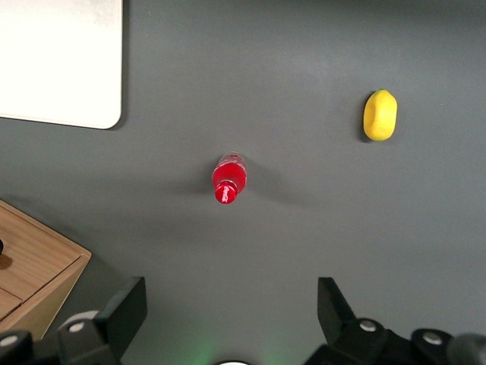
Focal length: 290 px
[request] teleop here, will the yellow lemon at (380, 115) fit between the pads at 10 centimeters open?
a. Yes
b. No
[reply] a
[request] Of the two, the red bottle at (228, 177) and the cabinet at (34, 274), which one is farther back?
a. the red bottle
b. the cabinet
[reply] b
[request] Work out how far the yellow lemon at (380, 115) is from the camera's viewpoint.
a. 28.3 centimeters
b. 47.5 centimeters
[reply] b
[request] The yellow lemon at (380, 115) length?
a. 8.6 centimeters
b. 4.7 centimeters
[reply] a
